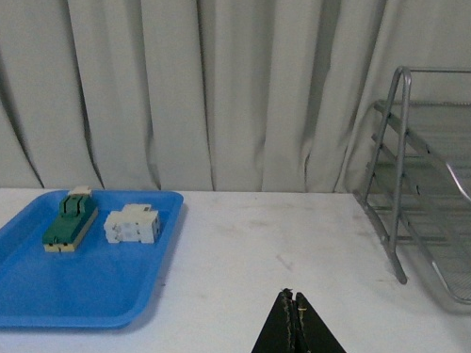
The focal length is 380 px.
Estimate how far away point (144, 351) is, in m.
0.408
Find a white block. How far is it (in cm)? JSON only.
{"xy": [132, 226], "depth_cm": 57.2}
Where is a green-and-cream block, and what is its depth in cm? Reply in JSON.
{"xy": [71, 221], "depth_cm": 58.5}
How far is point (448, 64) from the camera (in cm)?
60.3
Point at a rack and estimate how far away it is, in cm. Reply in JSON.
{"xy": [460, 184], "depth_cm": 39.2}
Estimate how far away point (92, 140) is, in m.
0.675
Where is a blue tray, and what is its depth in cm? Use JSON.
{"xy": [8, 291], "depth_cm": 48.9}
